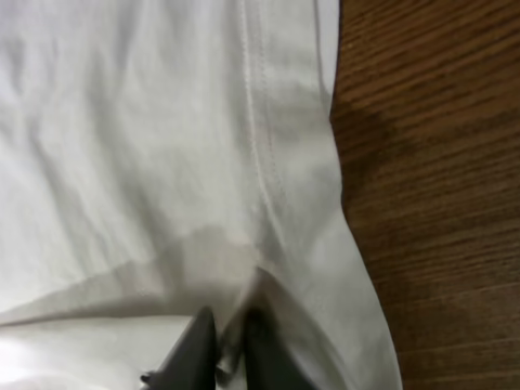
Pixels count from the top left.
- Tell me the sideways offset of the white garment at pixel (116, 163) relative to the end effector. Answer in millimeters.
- 52 mm left.
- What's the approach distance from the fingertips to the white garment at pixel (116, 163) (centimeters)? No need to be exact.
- 7 cm.
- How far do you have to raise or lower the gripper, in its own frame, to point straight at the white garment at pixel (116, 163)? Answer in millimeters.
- 21 mm up.
